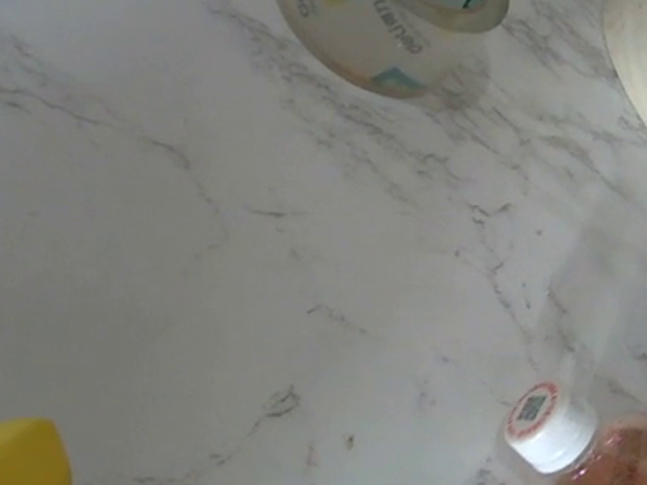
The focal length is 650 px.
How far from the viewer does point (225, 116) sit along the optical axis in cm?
25.5

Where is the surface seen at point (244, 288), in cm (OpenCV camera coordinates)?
(-2.7, 1.6, 22.7)

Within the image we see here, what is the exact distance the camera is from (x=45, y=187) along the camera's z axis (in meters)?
0.21

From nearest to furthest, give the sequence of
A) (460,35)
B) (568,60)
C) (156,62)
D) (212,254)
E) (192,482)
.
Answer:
(192,482)
(212,254)
(156,62)
(460,35)
(568,60)

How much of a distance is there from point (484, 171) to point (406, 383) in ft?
0.41

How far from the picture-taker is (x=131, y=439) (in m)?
0.19

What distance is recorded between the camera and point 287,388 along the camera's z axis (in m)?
0.22

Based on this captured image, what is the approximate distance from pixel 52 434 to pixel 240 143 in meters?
0.17

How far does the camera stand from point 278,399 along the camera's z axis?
0.22m

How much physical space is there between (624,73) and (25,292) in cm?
38.4

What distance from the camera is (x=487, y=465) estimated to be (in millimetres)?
242

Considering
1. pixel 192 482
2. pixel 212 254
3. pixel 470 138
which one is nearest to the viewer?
pixel 192 482

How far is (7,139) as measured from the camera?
212 mm

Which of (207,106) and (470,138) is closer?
(207,106)

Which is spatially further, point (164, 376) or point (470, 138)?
point (470, 138)

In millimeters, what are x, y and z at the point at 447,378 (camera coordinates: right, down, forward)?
(49, 53, 251)

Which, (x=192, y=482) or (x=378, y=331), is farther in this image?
(x=378, y=331)

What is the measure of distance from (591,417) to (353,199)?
0.12 meters

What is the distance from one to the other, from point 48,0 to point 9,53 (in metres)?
0.03

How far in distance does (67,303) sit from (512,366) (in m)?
0.17

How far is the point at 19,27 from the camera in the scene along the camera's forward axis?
23.1 cm

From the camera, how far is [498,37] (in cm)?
37.1

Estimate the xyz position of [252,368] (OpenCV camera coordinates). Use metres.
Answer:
(-0.023, 0.042, 0.216)
